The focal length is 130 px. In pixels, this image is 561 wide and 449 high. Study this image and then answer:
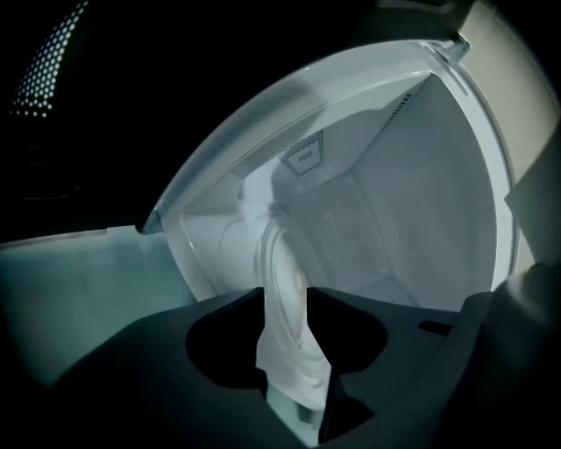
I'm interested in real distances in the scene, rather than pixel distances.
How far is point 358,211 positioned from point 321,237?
3.98 inches

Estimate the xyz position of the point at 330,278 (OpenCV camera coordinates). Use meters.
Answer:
(0.112, 0.135, 0.306)

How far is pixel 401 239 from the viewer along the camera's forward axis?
201mm

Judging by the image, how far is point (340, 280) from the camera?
11.82 inches

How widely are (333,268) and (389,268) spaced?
13.9 centimetres

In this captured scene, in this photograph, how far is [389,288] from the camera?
239 mm

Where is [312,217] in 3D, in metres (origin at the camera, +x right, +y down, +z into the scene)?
(0.064, -0.015, 0.299)

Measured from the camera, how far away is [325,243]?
0.299 meters

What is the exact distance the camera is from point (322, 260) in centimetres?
30.5

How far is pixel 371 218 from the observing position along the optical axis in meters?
0.268

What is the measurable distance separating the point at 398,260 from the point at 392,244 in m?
0.040

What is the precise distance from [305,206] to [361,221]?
13.2cm

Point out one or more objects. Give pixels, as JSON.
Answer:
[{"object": "microwave", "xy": [421, 194]}]

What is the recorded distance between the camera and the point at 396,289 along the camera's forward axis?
0.223 meters

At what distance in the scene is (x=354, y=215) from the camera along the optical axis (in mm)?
275
